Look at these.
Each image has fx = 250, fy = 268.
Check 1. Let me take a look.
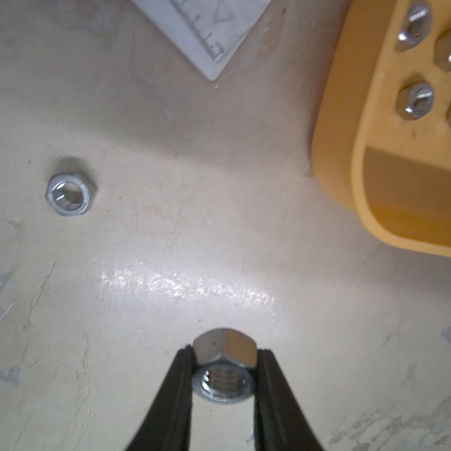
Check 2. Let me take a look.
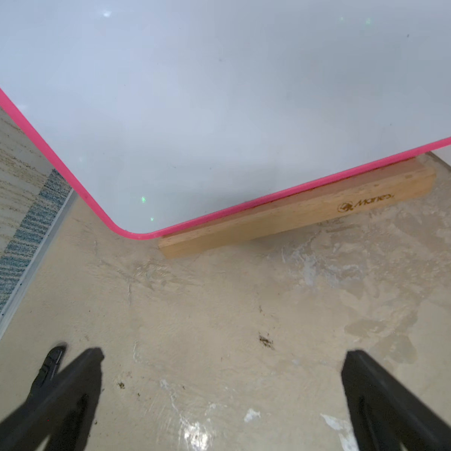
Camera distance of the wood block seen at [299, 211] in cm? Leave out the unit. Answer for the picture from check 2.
17.3

